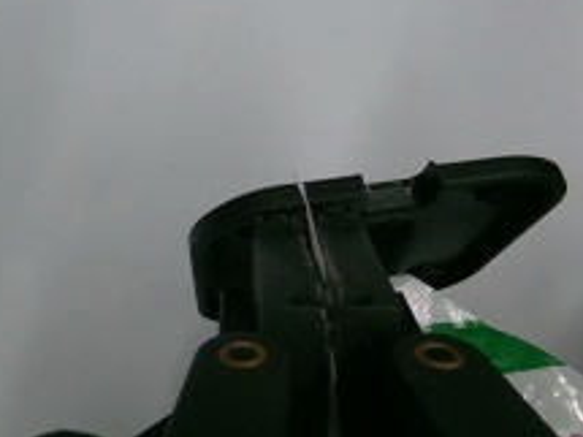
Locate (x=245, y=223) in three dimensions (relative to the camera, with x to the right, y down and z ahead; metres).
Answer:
(-0.007, 0.001, 0.093)

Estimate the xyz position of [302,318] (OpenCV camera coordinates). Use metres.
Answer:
(0.001, 0.014, 0.081)

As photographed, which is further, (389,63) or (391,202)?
(389,63)

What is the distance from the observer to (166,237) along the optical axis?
25.4cm

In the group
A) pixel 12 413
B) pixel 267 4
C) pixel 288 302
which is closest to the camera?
pixel 288 302

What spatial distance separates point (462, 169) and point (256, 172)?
182mm

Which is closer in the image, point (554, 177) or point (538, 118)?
point (554, 177)

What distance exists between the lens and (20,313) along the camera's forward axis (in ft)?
0.787

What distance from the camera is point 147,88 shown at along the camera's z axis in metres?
0.263

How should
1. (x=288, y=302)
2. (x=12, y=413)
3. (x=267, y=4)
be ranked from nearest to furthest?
1. (x=288, y=302)
2. (x=12, y=413)
3. (x=267, y=4)

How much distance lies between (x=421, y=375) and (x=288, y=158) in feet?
0.671

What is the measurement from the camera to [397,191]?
0.091 meters

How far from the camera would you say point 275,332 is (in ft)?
0.263

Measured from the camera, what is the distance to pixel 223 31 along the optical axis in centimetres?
27.2

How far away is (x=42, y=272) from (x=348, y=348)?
0.655 feet

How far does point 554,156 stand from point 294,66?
0.424 feet

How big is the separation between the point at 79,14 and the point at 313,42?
0.108m

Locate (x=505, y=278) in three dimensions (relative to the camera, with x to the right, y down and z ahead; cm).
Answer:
(9.6, 2.7, 27.2)

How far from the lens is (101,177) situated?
9.98 inches

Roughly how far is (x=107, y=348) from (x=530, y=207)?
0.637 feet

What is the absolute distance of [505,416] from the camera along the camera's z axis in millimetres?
62

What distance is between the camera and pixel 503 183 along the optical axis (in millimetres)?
88
